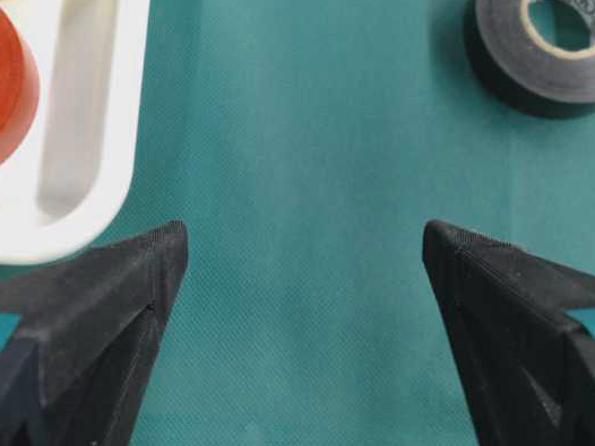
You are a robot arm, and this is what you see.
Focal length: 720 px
Between the point at (233, 45) and the point at (586, 438), which is further from where the shot was taken?

The point at (233, 45).

What's the distance to the point at (533, 121) from the camera position? A rough figure will do. Don't use digits.

Two hundred seventy-eight millimetres.

How far from the camera would you say the point at (179, 339) is? A rough figure will do. Don't use digits.

Two hundred fifty-one millimetres.

Depth of the point at (230, 268) from the viewer? A rough figure will do. Don't use digits.

Two hundred fifty-eight millimetres.

Distance between the point at (233, 45) and the point at (533, 121) please
A rough figure will do. Don't use digits.

One hundred nineteen millimetres.

dist the point at (179, 339) to the point at (468, 393)? A rough figure will do. Don't use digits.

One hundred thirty-five millimetres.

please estimate depth for the point at (468, 393)
A rough figure will do. Don't use digits.

One hundred thirty-nine millimetres.

Range to the point at (310, 86)? A rough figure will do. Don't use digits.

Two hundred seventy-five millimetres.

